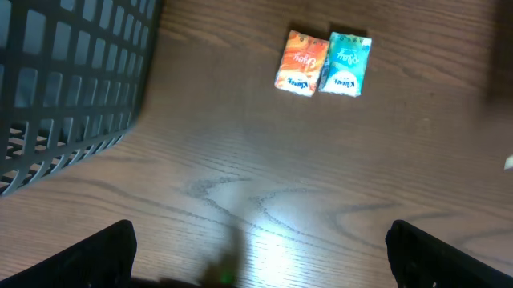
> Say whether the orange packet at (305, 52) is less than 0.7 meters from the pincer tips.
yes
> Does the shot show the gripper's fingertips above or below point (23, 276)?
above
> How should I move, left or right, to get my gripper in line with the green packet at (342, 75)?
right
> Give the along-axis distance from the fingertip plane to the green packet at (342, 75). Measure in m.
0.265
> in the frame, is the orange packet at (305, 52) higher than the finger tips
yes
